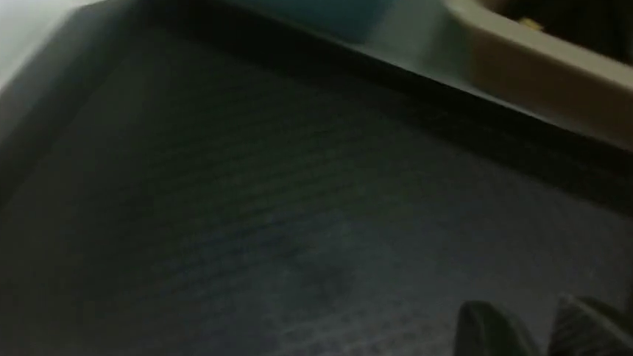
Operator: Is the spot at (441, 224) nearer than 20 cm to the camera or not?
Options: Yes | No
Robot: No
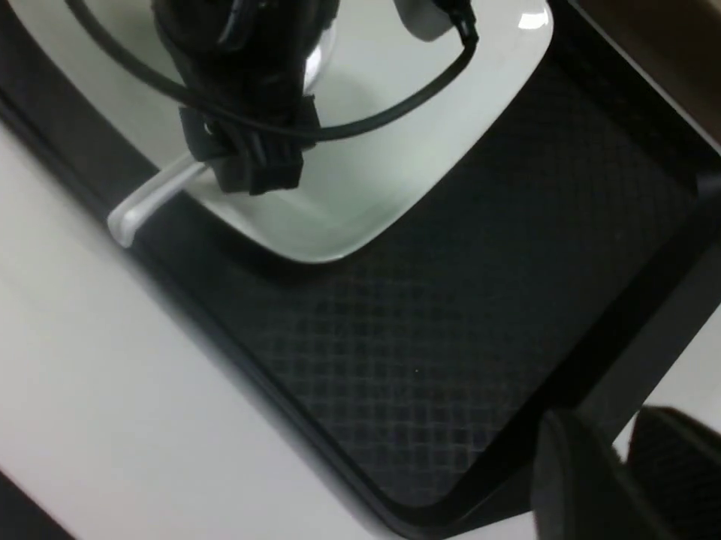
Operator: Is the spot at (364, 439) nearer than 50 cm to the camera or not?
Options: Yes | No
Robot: Yes
